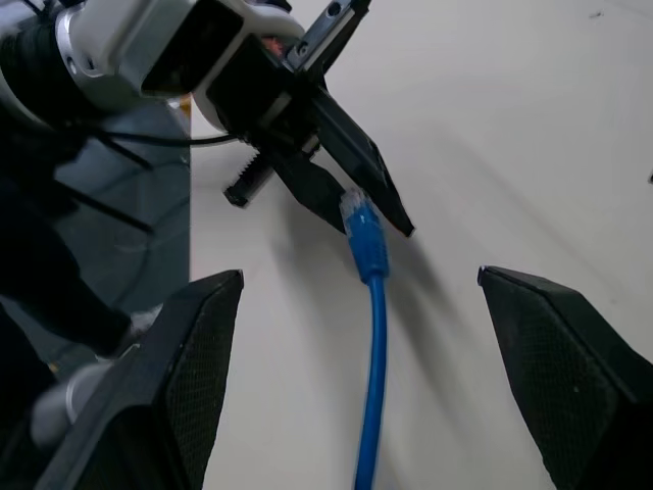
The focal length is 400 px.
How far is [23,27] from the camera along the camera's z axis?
230 mm

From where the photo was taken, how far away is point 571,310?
7.1cm

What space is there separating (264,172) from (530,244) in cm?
14.3

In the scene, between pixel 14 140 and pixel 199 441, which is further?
pixel 14 140

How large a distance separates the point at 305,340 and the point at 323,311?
0.059 ft

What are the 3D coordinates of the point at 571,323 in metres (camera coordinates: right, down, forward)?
(0.043, 0.013, 0.068)

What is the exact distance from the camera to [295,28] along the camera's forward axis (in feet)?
0.651

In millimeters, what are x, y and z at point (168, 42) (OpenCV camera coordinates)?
(-53, -70, 139)

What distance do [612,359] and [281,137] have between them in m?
0.153

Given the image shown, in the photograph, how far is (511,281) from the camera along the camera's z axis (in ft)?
0.288

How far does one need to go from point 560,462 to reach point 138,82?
6.49 inches

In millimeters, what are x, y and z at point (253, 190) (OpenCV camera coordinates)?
(-35, -28, 211)

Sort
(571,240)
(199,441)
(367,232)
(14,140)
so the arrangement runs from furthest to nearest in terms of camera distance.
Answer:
(14,140), (571,240), (367,232), (199,441)

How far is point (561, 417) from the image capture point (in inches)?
2.67

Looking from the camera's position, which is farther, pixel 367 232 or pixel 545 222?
pixel 545 222

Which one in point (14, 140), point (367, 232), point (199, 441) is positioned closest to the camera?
point (199, 441)

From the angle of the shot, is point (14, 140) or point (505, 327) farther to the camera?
point (14, 140)

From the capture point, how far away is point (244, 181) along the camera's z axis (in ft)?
0.683

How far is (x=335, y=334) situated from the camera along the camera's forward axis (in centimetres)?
20.4

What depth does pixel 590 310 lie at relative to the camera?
0.071 metres

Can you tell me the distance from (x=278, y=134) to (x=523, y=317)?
0.136 metres

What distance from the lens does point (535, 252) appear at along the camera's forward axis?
0.206 m

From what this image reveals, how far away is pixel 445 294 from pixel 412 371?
4.3 centimetres
